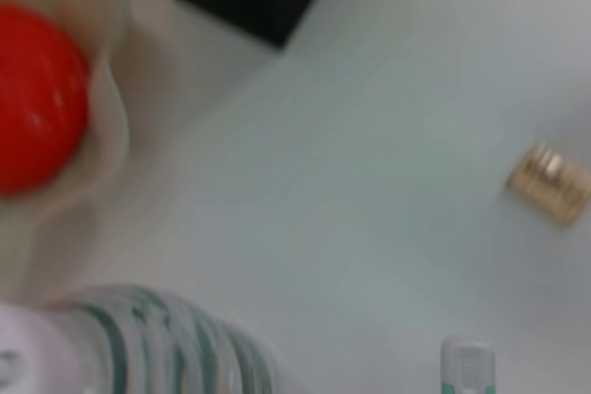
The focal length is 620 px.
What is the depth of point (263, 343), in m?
0.264
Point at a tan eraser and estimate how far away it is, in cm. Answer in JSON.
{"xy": [552, 182], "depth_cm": 26.1}
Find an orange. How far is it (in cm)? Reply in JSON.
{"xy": [36, 99], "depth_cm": 27.1}
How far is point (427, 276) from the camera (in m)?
0.266
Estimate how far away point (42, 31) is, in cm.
27.8
